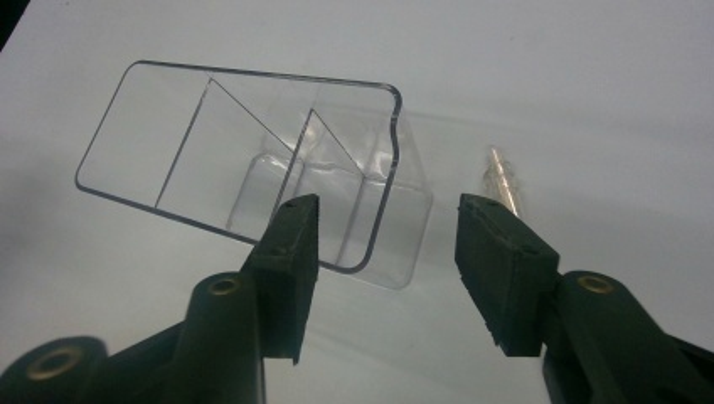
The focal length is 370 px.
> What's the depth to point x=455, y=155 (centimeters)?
Around 20.9 cm.
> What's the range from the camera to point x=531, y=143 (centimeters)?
It's about 19.8 cm away.
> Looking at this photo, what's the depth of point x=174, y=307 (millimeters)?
The camera is 241 mm from point x=174, y=307.
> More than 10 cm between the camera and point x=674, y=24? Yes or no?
Yes
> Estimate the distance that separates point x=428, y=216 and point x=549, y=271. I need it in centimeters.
Estimated: 13.4 cm.
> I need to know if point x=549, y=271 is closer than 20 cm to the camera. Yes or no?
Yes
